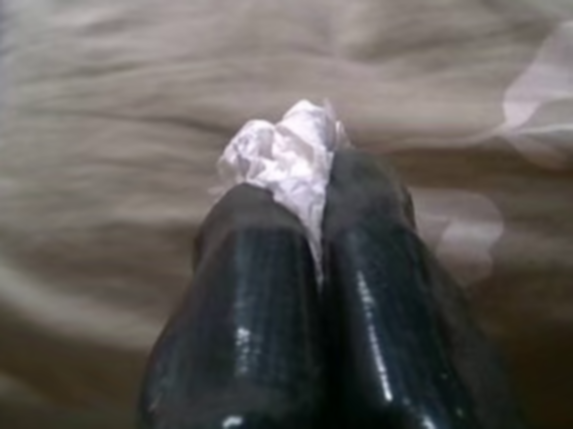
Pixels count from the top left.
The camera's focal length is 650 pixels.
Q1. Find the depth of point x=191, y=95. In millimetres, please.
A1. 229

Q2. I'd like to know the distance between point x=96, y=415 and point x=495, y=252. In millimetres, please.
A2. 149

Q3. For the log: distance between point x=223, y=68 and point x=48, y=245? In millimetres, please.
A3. 88

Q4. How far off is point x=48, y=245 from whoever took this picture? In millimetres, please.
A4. 214

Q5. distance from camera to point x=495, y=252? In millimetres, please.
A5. 217

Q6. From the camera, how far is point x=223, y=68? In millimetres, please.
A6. 233

